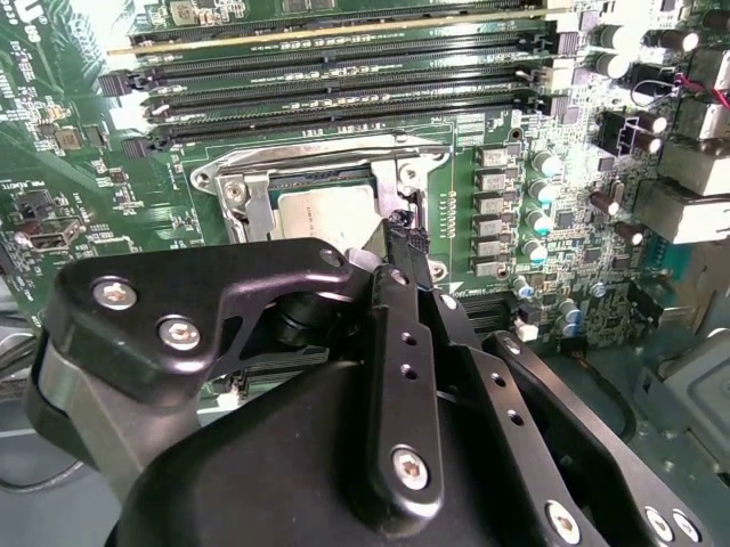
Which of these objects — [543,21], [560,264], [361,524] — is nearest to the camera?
[361,524]

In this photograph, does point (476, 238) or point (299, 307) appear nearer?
point (299, 307)

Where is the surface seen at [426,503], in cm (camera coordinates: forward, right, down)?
(6.1, 0.8, 3.1)

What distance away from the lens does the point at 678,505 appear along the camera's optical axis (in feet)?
0.268

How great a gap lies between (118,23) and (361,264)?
0.382 feet

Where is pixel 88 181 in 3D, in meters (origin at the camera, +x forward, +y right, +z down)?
(0.175, -0.108, -0.035)

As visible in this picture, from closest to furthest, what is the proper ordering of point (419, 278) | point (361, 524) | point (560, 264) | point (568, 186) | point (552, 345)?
point (361, 524) → point (419, 278) → point (568, 186) → point (560, 264) → point (552, 345)

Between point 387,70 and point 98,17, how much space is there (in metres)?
0.098

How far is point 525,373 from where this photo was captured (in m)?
0.108

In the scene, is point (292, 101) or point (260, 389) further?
point (260, 389)

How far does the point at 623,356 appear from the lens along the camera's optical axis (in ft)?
0.802

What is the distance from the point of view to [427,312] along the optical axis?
4.86 inches

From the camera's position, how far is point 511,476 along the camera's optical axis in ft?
0.234

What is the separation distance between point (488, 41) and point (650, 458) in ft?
0.599

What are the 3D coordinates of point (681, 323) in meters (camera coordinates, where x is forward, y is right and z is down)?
(0.207, 0.148, 0.024)

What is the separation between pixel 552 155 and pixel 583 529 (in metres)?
0.149

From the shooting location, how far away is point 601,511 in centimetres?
8.2

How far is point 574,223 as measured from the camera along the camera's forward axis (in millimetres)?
205

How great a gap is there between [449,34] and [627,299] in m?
0.160

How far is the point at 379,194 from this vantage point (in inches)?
7.05

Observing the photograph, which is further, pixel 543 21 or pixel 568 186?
pixel 568 186

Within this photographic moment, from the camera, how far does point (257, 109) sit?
165 mm
